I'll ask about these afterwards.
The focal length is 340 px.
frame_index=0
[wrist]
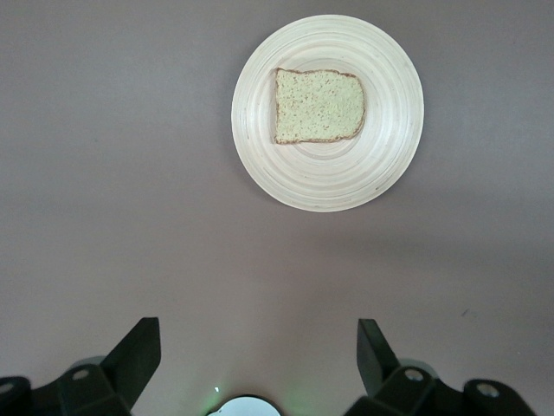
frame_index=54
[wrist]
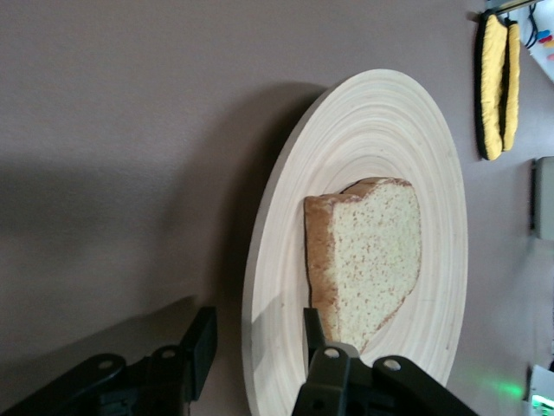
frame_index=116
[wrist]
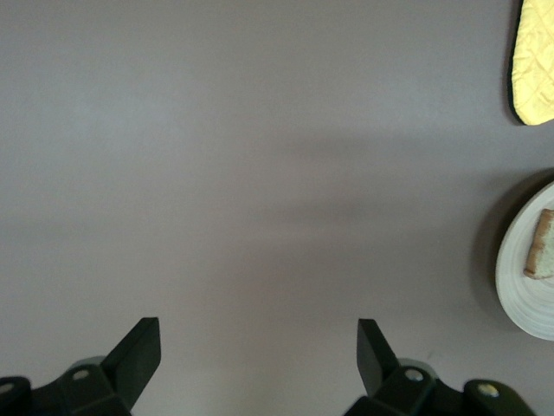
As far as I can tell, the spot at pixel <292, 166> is 19 inches from the camera.
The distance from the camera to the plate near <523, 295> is 22 inches.
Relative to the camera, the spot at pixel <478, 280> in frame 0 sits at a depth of 24 inches.
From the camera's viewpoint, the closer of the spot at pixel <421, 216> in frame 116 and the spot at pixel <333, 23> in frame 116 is the spot at pixel <333, 23> in frame 116.
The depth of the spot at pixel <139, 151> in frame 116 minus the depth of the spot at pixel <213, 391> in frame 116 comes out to -4 inches.
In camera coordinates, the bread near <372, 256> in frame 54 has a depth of 9 inches.
